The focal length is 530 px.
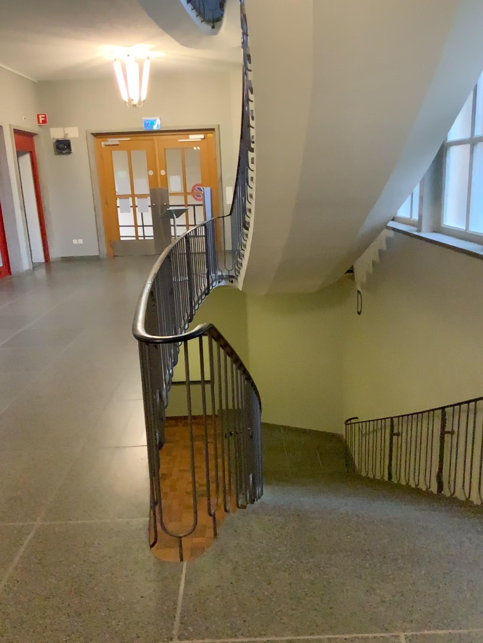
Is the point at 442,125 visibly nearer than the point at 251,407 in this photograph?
No

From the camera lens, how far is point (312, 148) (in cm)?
413

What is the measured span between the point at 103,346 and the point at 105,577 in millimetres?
2948

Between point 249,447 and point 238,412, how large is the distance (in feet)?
0.76

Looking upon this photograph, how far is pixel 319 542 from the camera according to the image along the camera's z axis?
2125 millimetres

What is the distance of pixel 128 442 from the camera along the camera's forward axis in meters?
3.03

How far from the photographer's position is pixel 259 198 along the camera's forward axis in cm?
482

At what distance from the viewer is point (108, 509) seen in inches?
94.6

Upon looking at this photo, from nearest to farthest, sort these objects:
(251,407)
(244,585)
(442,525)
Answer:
(244,585), (442,525), (251,407)

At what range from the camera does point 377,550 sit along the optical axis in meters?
2.07

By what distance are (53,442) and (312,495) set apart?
1.61 meters

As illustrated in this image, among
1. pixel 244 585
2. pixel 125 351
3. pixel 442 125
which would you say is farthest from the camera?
pixel 125 351

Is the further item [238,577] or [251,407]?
[251,407]

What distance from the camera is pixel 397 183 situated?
4.86 meters

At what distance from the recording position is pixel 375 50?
10.4 ft

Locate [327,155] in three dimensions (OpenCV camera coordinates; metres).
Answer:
(0.69, -1.27, 4.25)

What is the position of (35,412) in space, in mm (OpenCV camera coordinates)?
(-1355, 645, 3516)

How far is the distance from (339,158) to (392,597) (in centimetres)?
332

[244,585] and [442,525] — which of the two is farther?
[442,525]

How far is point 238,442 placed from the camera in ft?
10.3

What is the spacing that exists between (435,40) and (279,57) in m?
0.92

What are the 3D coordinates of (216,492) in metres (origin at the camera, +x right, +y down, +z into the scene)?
(-0.10, 0.74, 2.21)

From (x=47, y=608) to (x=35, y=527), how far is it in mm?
504
